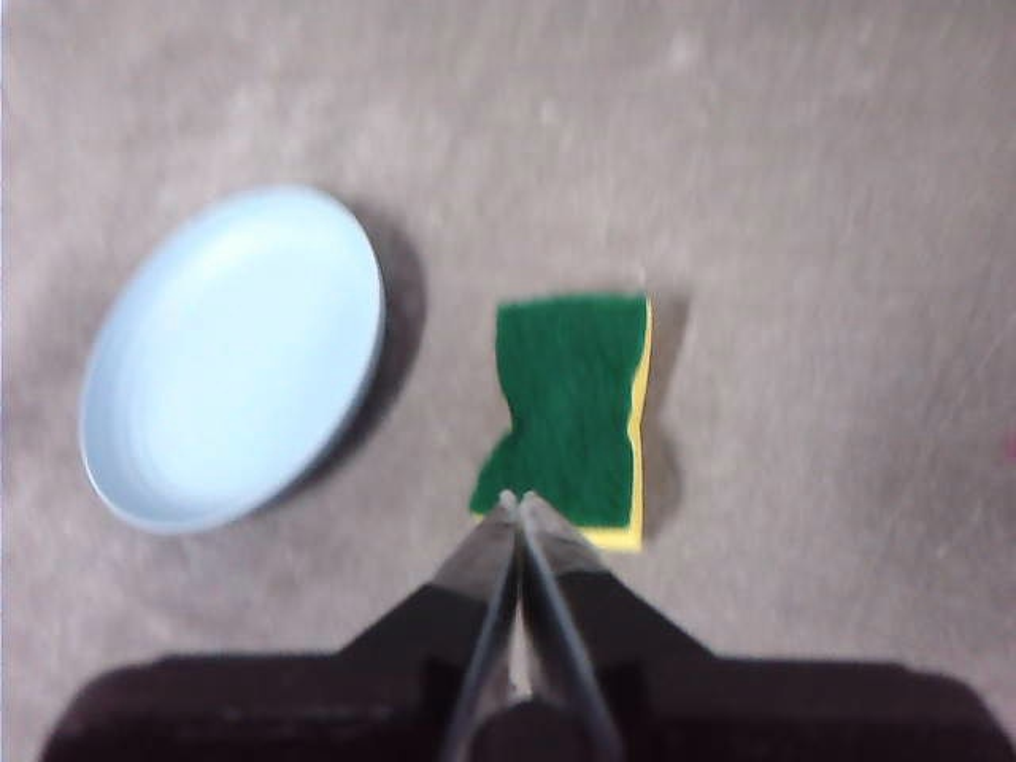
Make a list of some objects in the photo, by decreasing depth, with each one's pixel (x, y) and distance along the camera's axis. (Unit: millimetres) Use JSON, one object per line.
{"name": "light blue oval plate", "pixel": [248, 342], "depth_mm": 413}
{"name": "green and yellow sponge", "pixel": [573, 370], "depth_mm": 287}

